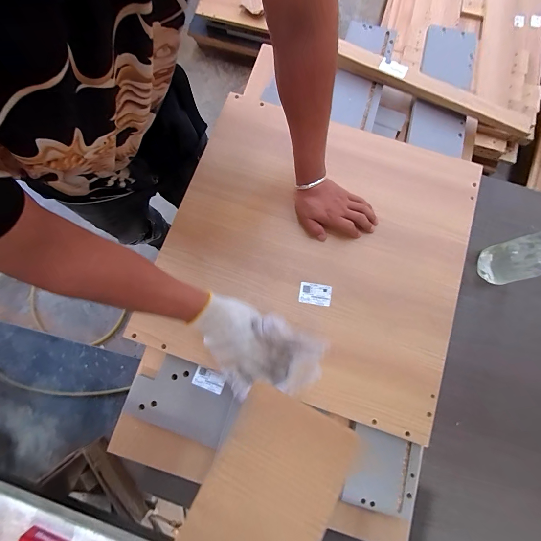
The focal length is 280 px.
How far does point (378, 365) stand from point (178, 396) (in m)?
0.38

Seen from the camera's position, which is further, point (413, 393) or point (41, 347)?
point (41, 347)

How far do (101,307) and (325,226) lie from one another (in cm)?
114.1

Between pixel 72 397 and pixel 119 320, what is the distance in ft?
1.11

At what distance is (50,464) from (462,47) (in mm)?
1799

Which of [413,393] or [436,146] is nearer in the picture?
[413,393]

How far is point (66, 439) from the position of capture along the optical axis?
3.459ft

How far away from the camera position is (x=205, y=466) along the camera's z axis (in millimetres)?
518

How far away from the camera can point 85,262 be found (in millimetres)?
340

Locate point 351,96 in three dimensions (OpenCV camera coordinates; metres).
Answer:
(0.187, -0.400, 0.635)

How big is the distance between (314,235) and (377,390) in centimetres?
30.7

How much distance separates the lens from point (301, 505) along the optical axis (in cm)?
21.8

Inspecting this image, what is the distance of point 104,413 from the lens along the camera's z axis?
1.08m

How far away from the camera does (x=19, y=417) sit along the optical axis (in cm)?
107.1

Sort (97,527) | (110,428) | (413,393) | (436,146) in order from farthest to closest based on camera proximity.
(110,428), (436,146), (413,393), (97,527)

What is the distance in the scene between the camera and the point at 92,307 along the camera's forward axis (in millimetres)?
1243

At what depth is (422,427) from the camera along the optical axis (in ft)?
1.59

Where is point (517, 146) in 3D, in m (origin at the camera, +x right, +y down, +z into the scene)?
(1.023, -0.513, 1.141)

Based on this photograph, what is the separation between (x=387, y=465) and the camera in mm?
492

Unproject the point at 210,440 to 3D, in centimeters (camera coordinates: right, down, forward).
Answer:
(-10.8, 30.6, 49.6)

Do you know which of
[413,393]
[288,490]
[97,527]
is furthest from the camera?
[413,393]

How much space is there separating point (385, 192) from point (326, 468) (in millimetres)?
526

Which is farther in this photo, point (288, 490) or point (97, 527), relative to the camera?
point (97, 527)
